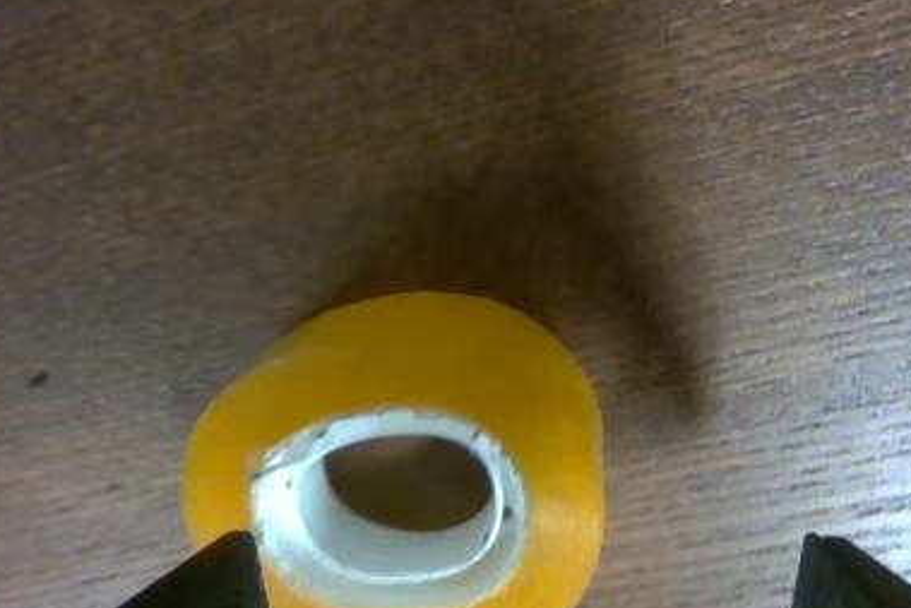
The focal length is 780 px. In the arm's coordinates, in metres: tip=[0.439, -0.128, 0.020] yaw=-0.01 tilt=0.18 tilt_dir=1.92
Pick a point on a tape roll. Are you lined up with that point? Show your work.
Tape roll: at (429, 364)
Spot straight below the gripper: (539, 533)
Offset right in the image ≈ -0.014 m
Offset up in the image ≈ 0.023 m
Image right, in the arm's axes = (cos(yaw), sin(yaw)) = (cos(-0.01), sin(-0.01)) = (1.000, -0.010)
Image up, in the arm's axes = (-sin(yaw), cos(yaw)) = (0.010, 1.000)
Move = offset right × image right + offset up × image up = -0.014 × (1.000, -0.010) + 0.023 × (0.010, 1.000) = (-0.014, 0.023) m
New position = tip + move = (0.439, -0.128) + (-0.014, 0.023) = (0.425, -0.105) m
Length of the move = √((-0.014)² + 0.023²) = 0.027 m
Lined up (within 0.02 m)? 0.027 ≥ 0.02, so no
